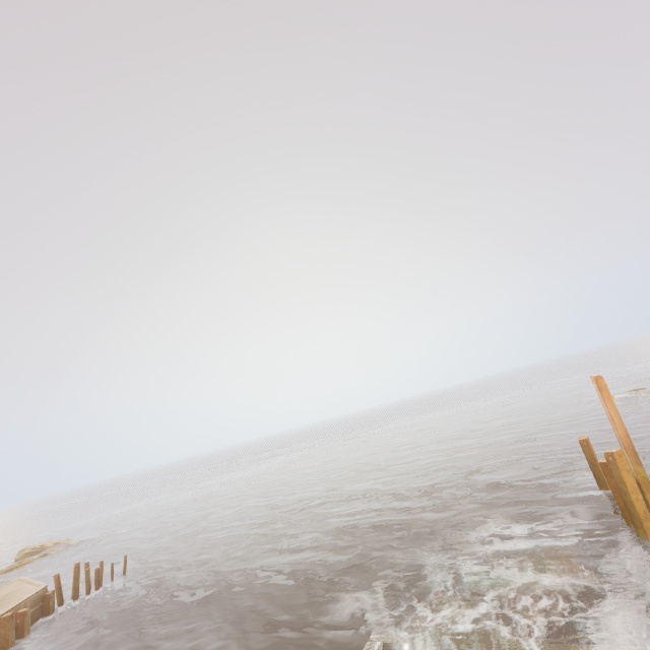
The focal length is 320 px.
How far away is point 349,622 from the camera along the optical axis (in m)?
11.8

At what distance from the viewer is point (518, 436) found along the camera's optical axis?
116ft

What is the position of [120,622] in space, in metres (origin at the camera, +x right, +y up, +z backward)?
(-10.56, -15.32, -16.77)

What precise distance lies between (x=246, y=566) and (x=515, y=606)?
15796 millimetres

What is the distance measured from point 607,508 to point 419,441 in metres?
37.8

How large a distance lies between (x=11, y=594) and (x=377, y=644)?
2145 centimetres

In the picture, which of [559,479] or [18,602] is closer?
[18,602]

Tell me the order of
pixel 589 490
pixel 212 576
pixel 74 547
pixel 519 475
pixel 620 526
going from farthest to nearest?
1. pixel 74 547
2. pixel 519 475
3. pixel 212 576
4. pixel 589 490
5. pixel 620 526

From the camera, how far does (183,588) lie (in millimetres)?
18859

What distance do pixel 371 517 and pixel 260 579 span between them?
8.27 meters

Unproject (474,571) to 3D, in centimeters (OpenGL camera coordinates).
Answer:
(570, -937, -1236)

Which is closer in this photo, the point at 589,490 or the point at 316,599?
the point at 316,599

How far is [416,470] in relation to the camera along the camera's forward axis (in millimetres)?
32188

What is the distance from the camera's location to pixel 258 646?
38.9 feet

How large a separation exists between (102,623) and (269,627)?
443 inches

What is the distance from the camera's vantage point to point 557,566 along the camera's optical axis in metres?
11.1

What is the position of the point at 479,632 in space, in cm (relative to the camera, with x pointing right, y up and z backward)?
(425, -843, -892)

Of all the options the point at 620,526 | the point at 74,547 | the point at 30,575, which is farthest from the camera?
the point at 74,547

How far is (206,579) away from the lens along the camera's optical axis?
1928cm

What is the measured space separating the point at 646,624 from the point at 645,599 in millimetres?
1079

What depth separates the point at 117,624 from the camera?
1664 cm

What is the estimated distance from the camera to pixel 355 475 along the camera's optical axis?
37.8 metres

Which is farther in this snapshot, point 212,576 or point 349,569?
point 212,576
